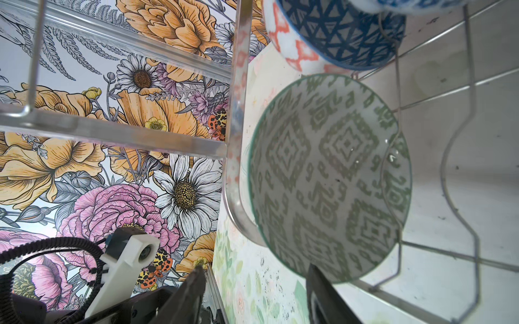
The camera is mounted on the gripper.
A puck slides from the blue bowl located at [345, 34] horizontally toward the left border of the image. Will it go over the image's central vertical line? Yes.
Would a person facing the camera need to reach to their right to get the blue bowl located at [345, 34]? No.
